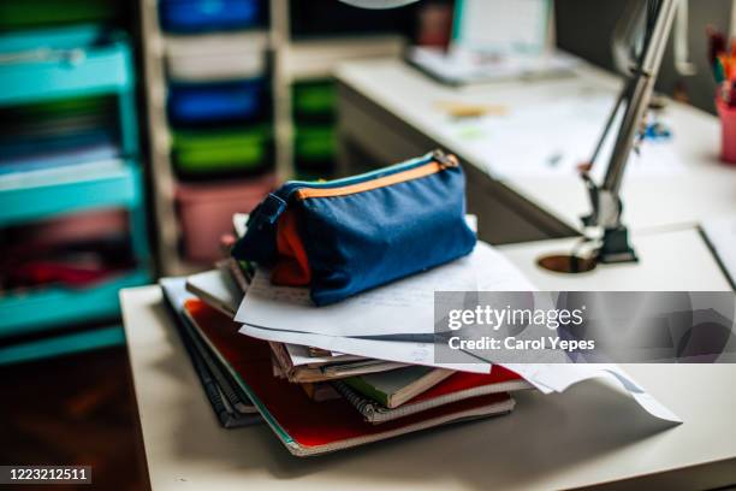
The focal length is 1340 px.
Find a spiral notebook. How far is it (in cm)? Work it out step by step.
Position in the image: (308, 413)
Edge pixels: (188, 314), (510, 410)
Span in the image = sqrt((510 - 188)**2 + (410 - 314)**2) = 336 px
True span ~ 27.8 cm
Distance from the camera = focal length * true span / span in the image = 1340 * 27.8 / 336 = 110.9 cm
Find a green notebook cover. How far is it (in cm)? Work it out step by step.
Position in the image: (391, 383)
Edge pixels: (352, 389), (451, 372)
Span in the image = sqrt((451 - 352)**2 + (389 - 372)**2) = 100 px
True span ~ 8.1 cm
Distance from the camera = focal length * true span / span in the image = 1340 * 8.1 / 100 = 108.5 cm
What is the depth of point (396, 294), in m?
1.174
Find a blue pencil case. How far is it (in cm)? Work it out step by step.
Position in the image: (360, 229)
Edge pixels: (235, 255), (463, 205)
Span in the image = sqrt((463 - 235)**2 + (255 - 205)**2) = 233 px
True span ~ 20.4 cm
Distance from the camera = focal length * true span / span in the image = 1340 * 20.4 / 233 = 117.3 cm
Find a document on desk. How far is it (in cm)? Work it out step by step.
Position in the image: (380, 302)
Edge pixels: (238, 321), (524, 278)
Span in the image = sqrt((524 - 238)**2 + (321 - 278)**2) = 289 px
True span ~ 25.0 cm
Distance from the camera = focal length * true span / span in the image = 1340 * 25.0 / 289 = 115.9 cm
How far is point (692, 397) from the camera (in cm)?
114.2
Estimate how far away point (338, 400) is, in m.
1.117
